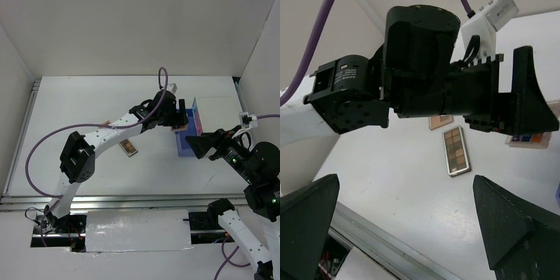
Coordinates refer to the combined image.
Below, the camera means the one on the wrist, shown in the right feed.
**Question:** I'd like the distance from the camera to the ribbed black housing near 484,88. [mm]
**Answer:** 285mm.

**Question:** If I'm looking through this camera, how far away is the brown palette near 455,150, in mm?
**Answer:** 585mm.

**Question:** lateral offset of the brown palette near 455,150 from the gripper fingers, in mm?
**Answer:** 101mm right.

**Question:** Sideways, where's the ribbed black housing near 484,88 compared to the fingertips, in mm?
**Answer:** 86mm right.

